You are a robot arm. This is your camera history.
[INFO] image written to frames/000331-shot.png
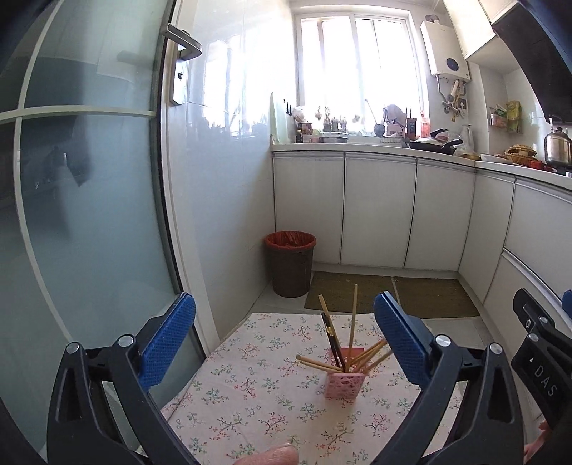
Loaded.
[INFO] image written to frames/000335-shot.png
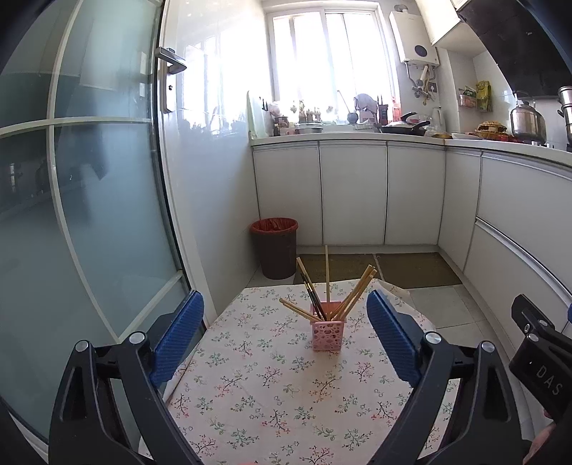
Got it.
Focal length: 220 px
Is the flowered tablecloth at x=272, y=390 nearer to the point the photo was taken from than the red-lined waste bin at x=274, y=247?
yes
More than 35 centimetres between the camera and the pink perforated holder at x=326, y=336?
yes
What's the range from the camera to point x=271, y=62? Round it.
about 154 centimetres
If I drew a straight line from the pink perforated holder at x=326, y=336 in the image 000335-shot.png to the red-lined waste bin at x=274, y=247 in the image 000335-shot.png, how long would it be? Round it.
about 74 centimetres
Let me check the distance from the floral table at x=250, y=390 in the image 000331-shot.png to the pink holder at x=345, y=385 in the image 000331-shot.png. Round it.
about 20 centimetres
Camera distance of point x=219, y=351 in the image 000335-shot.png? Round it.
about 47 centimetres
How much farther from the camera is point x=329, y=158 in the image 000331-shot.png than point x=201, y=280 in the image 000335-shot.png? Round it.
53 centimetres
